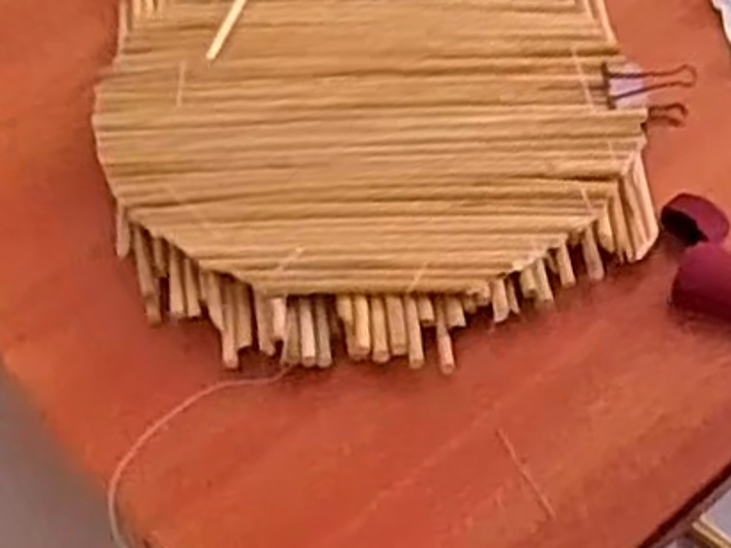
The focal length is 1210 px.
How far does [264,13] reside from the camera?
0.874 metres

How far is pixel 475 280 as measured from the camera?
0.704 metres

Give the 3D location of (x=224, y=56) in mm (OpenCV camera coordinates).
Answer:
(-95, -147, 852)

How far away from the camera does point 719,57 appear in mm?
856

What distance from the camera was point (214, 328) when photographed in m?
0.714

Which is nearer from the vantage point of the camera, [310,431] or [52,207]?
[310,431]

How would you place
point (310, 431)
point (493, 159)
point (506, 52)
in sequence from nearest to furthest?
point (310, 431) < point (493, 159) < point (506, 52)

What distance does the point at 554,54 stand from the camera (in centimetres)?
84.1

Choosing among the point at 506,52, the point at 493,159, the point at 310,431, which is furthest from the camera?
the point at 506,52

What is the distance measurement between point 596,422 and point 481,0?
35.4 cm

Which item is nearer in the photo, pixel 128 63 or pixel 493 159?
pixel 493 159

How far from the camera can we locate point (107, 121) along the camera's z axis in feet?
2.671

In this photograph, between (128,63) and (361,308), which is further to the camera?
(128,63)

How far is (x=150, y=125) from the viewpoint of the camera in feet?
2.658

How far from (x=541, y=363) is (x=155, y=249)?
0.802ft

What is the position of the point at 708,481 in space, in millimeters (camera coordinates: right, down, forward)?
(182, 110, 627)

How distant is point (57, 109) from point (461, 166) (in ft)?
1.165

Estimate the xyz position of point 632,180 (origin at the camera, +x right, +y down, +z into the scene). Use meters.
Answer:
(0.166, -0.058, 0.754)

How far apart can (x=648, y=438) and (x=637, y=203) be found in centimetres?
16.3

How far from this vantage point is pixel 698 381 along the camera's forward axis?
666 millimetres

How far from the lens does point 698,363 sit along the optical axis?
26.56 inches

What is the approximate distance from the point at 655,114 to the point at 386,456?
0.307 metres

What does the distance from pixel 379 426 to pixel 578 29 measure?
346mm
